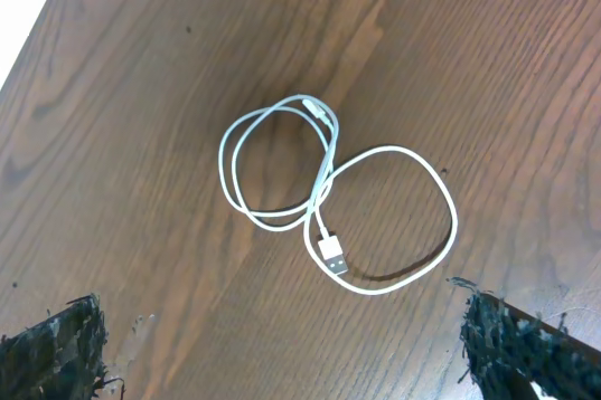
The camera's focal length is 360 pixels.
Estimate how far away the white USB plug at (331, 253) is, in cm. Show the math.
Actual span ≈ 2.7 cm
Edges: (326, 237), (339, 274)
Apparent span = √((339 - 326)² + (274 - 237)²) = 39 px
Depth = focal length · actual span / apparent span = 360 · 2.7 / 39 = 24.9 cm
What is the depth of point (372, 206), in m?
0.252
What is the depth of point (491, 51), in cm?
23.6
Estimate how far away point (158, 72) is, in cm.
32.8
